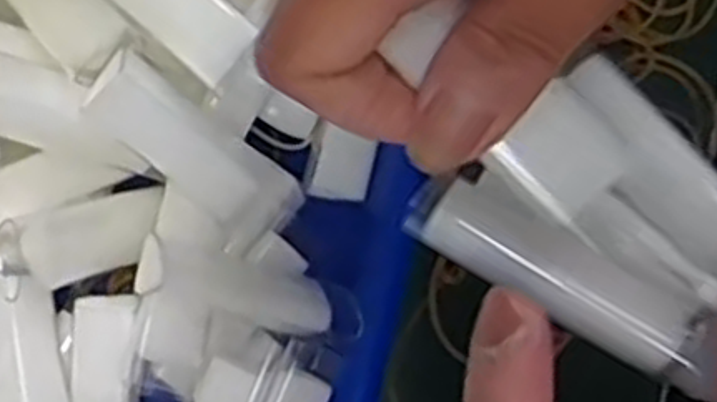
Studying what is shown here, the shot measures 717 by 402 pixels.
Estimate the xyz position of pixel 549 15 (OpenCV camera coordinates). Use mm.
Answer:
(33, -32, 191)

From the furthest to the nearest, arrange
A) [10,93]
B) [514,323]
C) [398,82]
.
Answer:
1. [10,93]
2. [398,82]
3. [514,323]

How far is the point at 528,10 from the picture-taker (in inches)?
7.55

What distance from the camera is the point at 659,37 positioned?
1.206 ft

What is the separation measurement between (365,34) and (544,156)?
46mm

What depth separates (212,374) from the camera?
0.306 metres

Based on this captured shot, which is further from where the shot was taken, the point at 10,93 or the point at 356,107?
the point at 10,93

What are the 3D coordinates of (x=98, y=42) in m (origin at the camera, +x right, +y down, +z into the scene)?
(-0.075, -0.046, 0.310)

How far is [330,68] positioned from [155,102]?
10.6cm

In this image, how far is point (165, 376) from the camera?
0.313 meters

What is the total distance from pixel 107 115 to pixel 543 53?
141 millimetres

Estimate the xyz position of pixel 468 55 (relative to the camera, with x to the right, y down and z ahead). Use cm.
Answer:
(2.0, -2.6, 19.8)

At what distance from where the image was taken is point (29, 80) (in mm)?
292

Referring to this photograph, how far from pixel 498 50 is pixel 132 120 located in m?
0.133

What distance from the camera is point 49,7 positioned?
0.997 ft

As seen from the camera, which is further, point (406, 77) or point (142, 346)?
point (142, 346)

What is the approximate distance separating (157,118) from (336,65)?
0.109 meters

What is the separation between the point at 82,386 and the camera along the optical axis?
30.0cm

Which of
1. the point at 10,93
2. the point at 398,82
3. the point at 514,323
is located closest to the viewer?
the point at 514,323

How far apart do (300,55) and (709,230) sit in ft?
0.291

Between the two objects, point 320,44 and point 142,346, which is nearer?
point 320,44

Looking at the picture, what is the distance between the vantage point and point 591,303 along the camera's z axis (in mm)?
228

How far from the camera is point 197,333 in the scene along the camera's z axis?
1.009ft
